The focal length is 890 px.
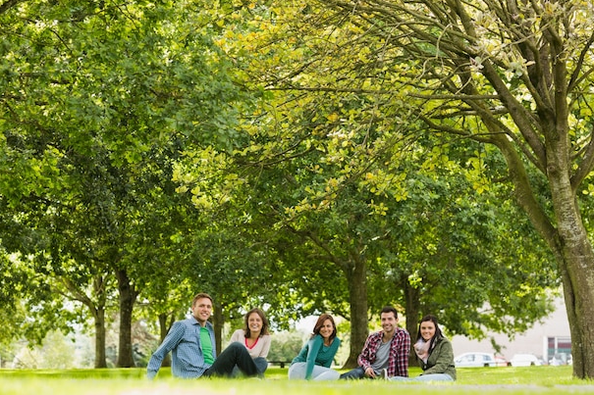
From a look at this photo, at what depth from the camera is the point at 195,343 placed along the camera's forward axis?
11612 millimetres

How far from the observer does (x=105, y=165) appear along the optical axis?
2038 centimetres

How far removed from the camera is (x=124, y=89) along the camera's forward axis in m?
16.5

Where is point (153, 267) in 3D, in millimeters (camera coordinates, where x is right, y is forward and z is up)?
(-4210, 26152, -2048)

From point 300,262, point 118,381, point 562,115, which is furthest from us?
point 300,262

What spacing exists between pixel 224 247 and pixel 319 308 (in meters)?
12.3

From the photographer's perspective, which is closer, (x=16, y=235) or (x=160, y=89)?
(x=160, y=89)

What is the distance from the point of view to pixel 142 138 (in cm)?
1690

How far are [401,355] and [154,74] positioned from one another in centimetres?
671

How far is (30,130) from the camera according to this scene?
1932 cm

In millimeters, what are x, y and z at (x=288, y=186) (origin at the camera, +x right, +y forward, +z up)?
(-224, 22548, 273)

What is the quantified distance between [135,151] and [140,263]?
959 centimetres

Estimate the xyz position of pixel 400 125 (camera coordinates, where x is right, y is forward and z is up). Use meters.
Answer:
(1.48, 12.82, 1.03)

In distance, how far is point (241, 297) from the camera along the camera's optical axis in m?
26.2

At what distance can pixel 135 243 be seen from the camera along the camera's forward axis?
25248mm

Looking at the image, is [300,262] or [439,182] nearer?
[439,182]

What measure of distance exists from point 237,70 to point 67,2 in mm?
4101

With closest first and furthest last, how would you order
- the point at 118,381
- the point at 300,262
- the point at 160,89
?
the point at 118,381, the point at 160,89, the point at 300,262

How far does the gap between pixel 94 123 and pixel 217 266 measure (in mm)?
9640

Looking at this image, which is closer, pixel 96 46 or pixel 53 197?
pixel 96 46

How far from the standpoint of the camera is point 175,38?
18.3 metres

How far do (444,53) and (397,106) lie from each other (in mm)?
1956

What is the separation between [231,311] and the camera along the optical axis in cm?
4130
